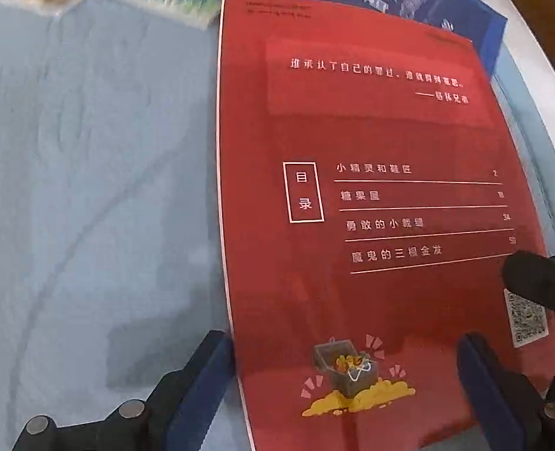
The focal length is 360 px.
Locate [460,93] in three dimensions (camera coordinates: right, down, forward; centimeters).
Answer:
(10.1, -7.8, 17.8)

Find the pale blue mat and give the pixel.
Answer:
(26, 173)

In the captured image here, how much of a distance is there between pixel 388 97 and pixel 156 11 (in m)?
0.138

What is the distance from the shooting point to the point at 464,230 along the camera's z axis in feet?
0.489

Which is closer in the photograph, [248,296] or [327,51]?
[248,296]

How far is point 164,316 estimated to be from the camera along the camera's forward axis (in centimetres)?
12.3

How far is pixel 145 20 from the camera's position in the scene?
0.547ft

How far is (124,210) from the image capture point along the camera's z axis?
133 millimetres

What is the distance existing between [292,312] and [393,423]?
5.8 cm

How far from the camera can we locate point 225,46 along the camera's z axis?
0.158 m

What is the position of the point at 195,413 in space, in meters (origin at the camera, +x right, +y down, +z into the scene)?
(-0.023, 0.048, 0.084)

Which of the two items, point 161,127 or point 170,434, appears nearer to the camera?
point 170,434

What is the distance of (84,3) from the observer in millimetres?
165

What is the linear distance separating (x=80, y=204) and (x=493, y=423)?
158 millimetres

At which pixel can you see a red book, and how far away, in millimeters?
[378, 214], 143 millimeters

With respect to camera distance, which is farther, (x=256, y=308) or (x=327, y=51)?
(x=327, y=51)

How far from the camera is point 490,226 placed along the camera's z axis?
153mm

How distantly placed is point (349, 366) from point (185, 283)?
67 millimetres

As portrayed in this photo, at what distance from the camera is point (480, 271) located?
144 mm
